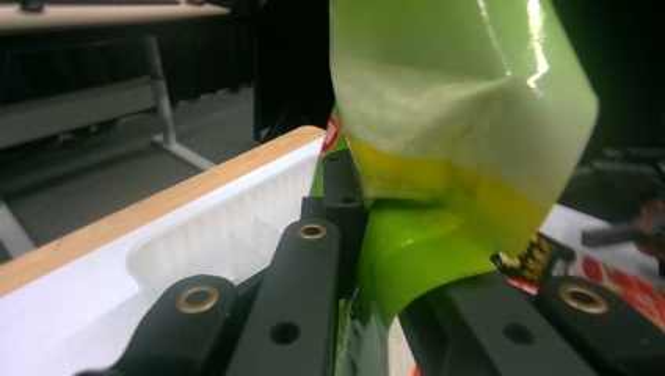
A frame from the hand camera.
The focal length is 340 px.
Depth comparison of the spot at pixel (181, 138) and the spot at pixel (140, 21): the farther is the spot at pixel (181, 138).
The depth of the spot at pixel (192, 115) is 2.26 metres.
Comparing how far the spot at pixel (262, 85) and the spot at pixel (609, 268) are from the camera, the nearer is the spot at pixel (609, 268).
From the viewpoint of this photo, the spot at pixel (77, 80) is 1.45 metres away.
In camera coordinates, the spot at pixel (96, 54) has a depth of 1.46 metres.
